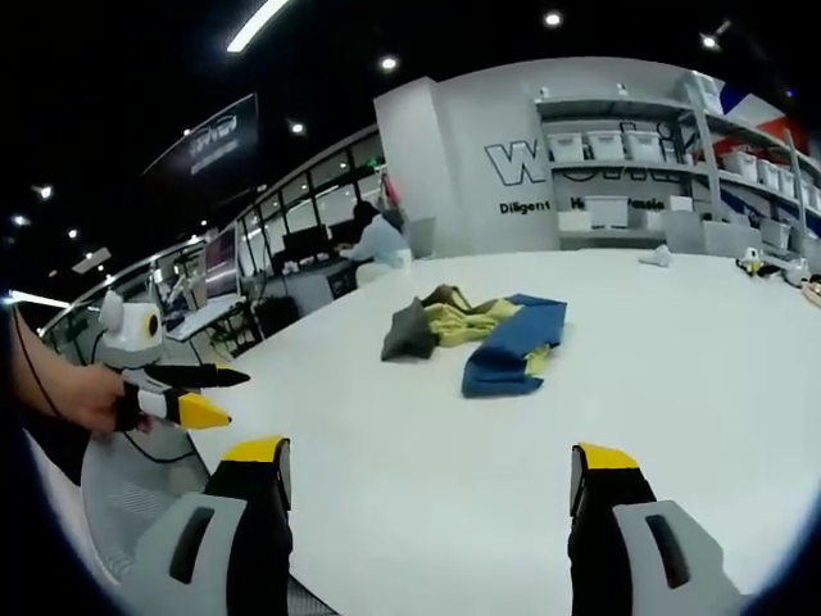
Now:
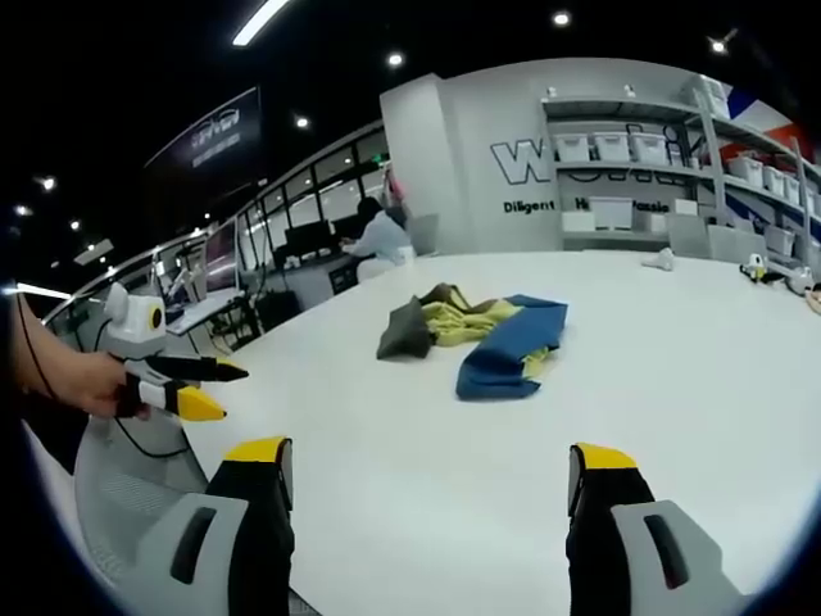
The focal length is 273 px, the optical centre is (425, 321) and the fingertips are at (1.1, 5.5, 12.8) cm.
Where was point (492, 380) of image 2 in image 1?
[495, 377]
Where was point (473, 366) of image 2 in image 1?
[477, 364]
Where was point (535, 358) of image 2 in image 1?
[537, 355]
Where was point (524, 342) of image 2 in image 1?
[525, 339]
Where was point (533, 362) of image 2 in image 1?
[535, 359]
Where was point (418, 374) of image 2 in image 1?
[422, 374]
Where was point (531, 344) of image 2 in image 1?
[533, 342]
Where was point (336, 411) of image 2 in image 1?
[342, 412]
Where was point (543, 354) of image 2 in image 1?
[544, 351]
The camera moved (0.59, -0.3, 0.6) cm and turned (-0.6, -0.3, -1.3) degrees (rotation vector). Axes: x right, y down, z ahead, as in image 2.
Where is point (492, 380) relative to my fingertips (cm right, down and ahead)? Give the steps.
Same point in image 1: (495, 377)
Lens distortion: small
Without the rotation = (495, 377) rotated by (0.6, 0.3, 1.3) degrees = (495, 376)
Parallax in y = 376 - 380 = -4 px, too small to triangulate
Estimated depth ≈ 31.2 cm
Right of the camera ≈ 7.9 cm
Down from the camera ≈ 7.0 cm
Offset = (right, down, depth) - fingertips = (7.9, 7.0, 31.2) - (1.1, 5.5, 12.8) = (6.8, 1.5, 18.4) cm
Is that point where the fingertips would close? no
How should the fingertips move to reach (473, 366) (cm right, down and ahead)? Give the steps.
Same point in image 1: (477, 364)
Lens distortion: small
Without the rotation = (477, 364) rotated by (0.6, 0.3, 1.3) degrees = (477, 362)
Parallax in x = 477 - 473 = 4 px, too small to triangulate
Estimated depth ≈ 34.6 cm
Right of the camera ≈ 6.3 cm
Down from the camera ≈ 5.9 cm
Offset = (right, down, depth) - fingertips = (6.3, 5.9, 34.6) - (1.1, 5.5, 12.8) = (5.2, 0.4, 21.8) cm
Is that point where the fingertips would close? no
